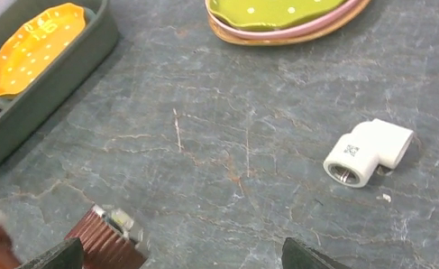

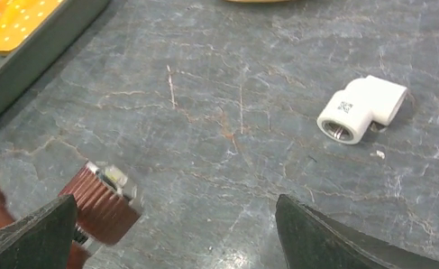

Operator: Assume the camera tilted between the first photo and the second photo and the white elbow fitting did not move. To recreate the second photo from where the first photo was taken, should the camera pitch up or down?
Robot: down
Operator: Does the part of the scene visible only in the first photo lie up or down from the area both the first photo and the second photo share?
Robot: up
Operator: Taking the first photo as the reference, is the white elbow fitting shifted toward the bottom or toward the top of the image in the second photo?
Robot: toward the top
